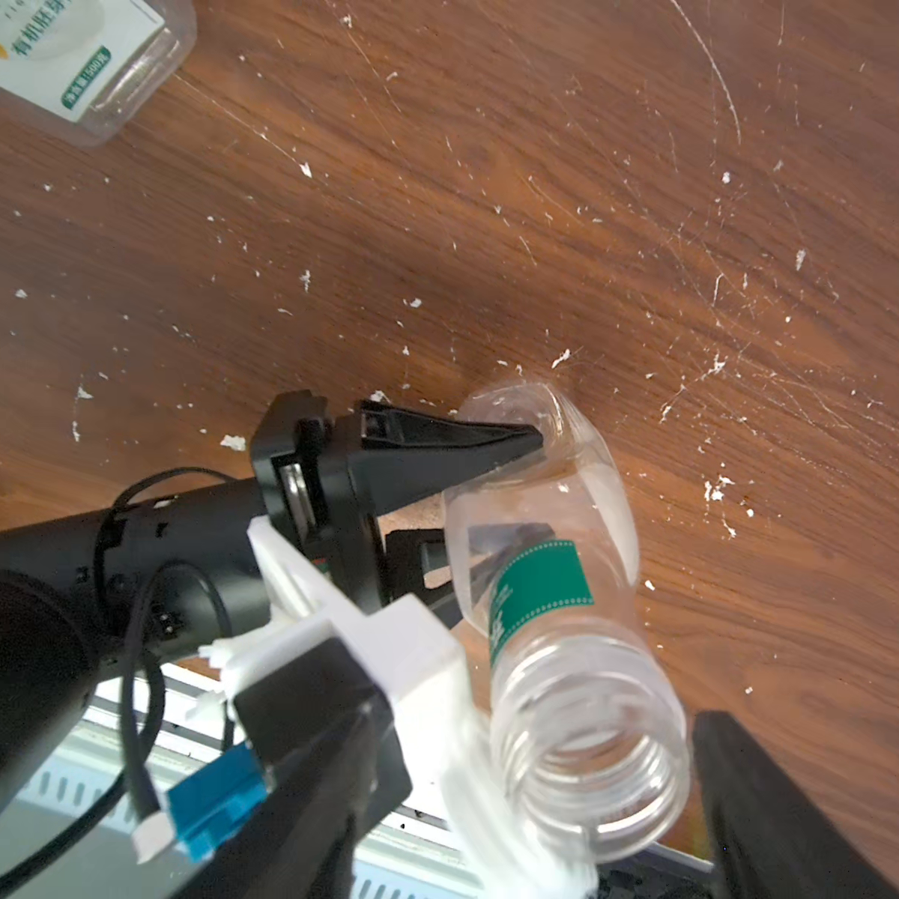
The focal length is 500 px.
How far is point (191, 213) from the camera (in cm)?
25.7
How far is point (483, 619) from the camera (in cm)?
15.1
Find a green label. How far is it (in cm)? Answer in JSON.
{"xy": [97, 64], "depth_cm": 21.4}
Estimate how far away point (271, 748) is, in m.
0.10
